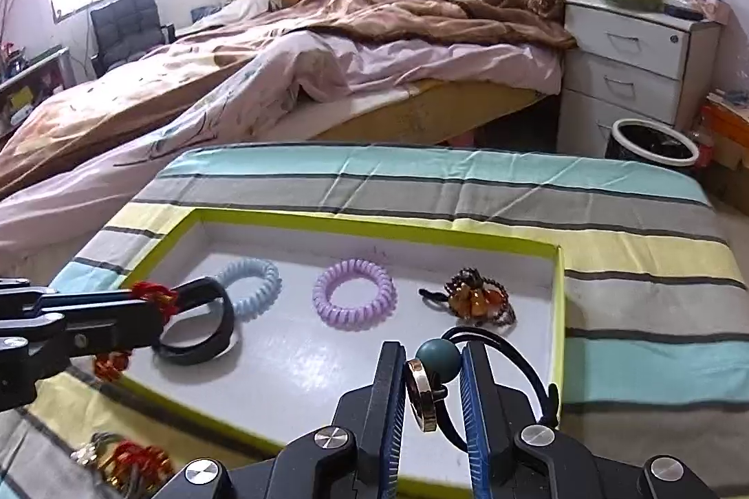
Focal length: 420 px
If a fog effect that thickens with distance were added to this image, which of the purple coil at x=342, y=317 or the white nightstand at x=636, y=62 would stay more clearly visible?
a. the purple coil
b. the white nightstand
a.
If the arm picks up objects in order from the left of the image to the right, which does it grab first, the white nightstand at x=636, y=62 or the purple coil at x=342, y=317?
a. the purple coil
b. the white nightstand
a.
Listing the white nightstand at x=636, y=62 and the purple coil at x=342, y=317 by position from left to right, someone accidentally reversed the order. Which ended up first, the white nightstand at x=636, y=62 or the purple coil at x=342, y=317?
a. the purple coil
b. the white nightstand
b.
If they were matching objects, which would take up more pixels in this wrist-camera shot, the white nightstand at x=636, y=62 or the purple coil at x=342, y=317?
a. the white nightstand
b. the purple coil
b.
